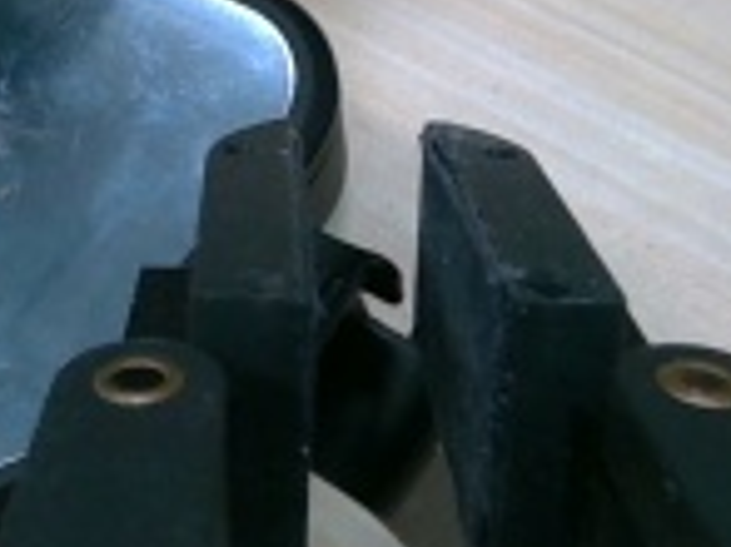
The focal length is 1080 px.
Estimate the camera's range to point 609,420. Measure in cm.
7.5 centimeters or so.

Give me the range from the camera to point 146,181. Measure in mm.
It's roughly 132 millimeters from the lens.

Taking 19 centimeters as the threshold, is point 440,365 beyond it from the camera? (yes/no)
no

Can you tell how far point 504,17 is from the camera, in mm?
232 millimeters, roughly.

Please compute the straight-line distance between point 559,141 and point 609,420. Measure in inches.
Roughly 5.9 inches in a straight line.

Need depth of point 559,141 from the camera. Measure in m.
Close to 0.220 meters.

